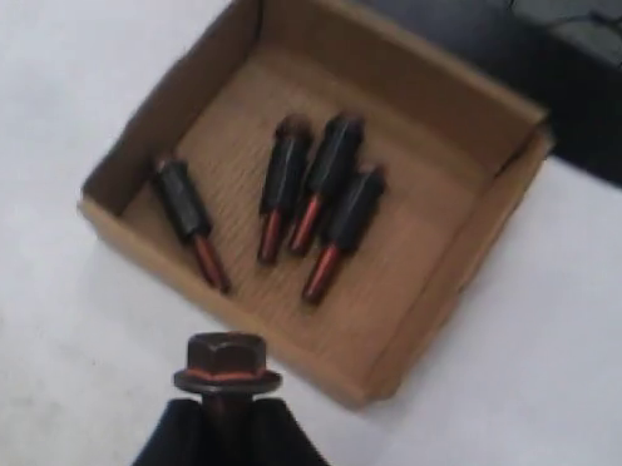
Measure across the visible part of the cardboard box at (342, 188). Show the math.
Physical span ~ 16.7 cm
Edge pixels: (170, 71), (471, 276)
Apparent span = sqrt((471 - 170)**2 + (276 - 71)**2) = 364 px
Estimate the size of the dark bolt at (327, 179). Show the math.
Physical span ~ 7.6 cm
Edge pixels: (299, 255), (351, 116)
Apparent span = sqrt((351 - 299)**2 + (255 - 116)**2) = 148 px
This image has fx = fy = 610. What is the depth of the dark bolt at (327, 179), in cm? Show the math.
Distance = focal length * physical span / apparent span = 610 * 7.6 / 148 = 31.3 cm
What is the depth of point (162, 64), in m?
0.340
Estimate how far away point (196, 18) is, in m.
0.349
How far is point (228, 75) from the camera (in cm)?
33.7
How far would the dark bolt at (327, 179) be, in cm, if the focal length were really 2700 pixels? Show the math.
Distance = focal length * physical span / apparent span = 2700 * 7.6 / 148 = 138.6 cm
